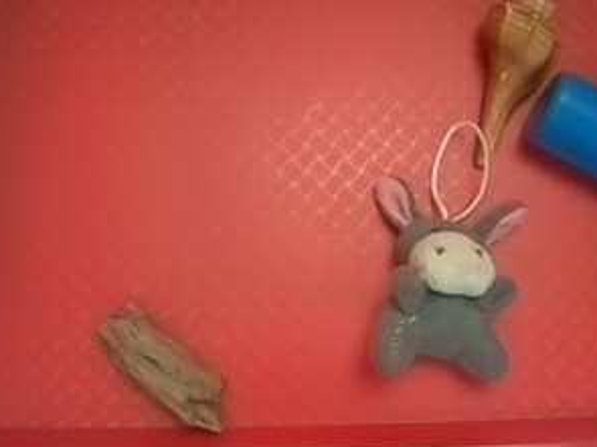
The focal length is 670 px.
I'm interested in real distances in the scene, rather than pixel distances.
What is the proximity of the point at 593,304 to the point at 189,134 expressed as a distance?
0.639 ft

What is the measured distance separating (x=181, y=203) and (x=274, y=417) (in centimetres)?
10.3

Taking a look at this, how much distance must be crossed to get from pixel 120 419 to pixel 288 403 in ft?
0.24

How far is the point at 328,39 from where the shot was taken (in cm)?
30.7

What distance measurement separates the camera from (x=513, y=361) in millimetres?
282

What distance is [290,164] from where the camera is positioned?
30.0cm

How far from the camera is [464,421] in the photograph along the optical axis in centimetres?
27.9

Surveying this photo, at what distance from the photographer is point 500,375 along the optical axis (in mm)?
263

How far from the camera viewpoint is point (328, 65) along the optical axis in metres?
0.30

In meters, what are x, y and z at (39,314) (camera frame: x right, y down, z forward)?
(-0.115, 0.040, 0.297)

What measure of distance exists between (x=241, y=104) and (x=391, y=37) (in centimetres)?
7.4

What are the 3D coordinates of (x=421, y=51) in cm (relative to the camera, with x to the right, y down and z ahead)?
(5.5, -7.8, 30.4)

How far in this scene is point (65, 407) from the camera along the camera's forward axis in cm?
29.2

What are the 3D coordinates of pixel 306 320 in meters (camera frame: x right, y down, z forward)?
(0.003, 0.042, 0.290)

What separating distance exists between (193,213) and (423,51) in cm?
12.7

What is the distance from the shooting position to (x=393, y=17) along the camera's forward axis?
0.31 m

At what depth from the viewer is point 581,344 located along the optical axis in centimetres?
28.2
